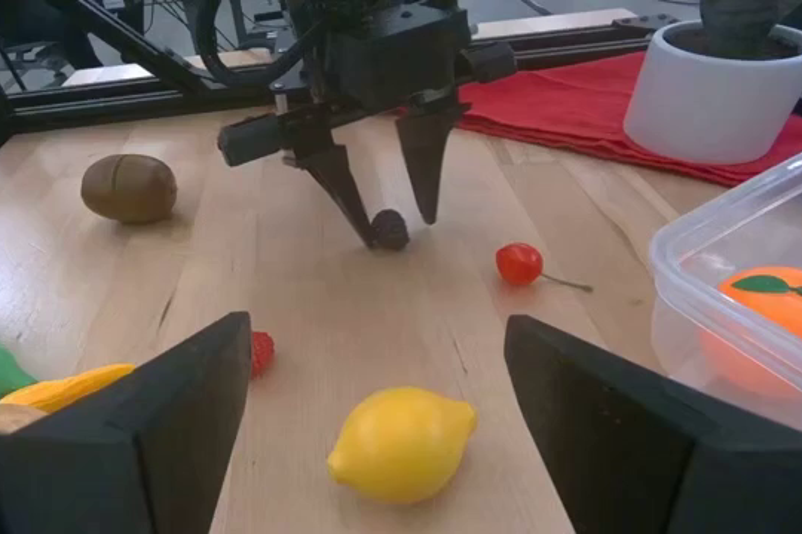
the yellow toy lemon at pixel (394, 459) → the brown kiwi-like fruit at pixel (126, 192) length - 26.4cm
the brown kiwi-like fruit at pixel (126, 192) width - 6.4cm
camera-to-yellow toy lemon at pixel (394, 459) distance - 17.7cm
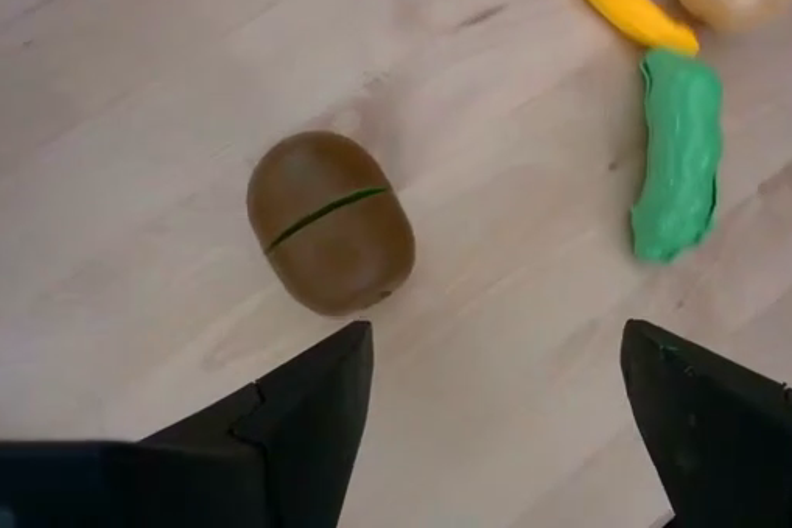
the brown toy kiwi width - 4.7cm
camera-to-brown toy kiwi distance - 16.0cm
